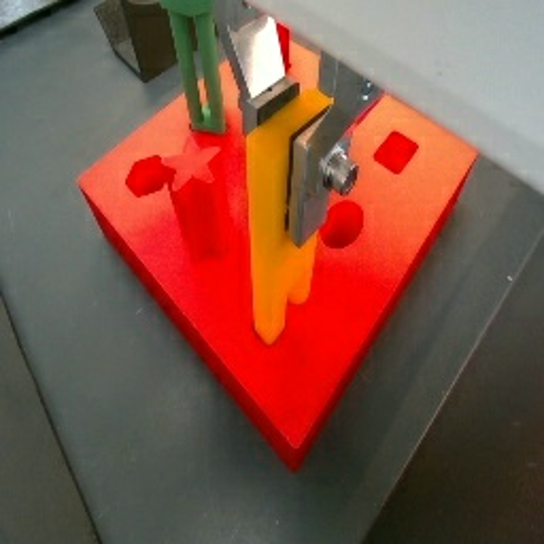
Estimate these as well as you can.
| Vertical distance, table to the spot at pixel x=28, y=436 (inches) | 0.8 |
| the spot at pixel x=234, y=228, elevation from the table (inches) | 1.9 |
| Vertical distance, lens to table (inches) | 8.9 |
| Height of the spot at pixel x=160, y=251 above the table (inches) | 1.9 |
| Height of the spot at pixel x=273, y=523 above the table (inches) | 0.0 |
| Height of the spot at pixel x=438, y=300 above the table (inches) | 0.0 |
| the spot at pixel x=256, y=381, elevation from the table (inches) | 1.9 |
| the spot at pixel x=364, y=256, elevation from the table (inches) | 1.9 |
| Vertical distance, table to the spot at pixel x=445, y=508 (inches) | 1.9 |
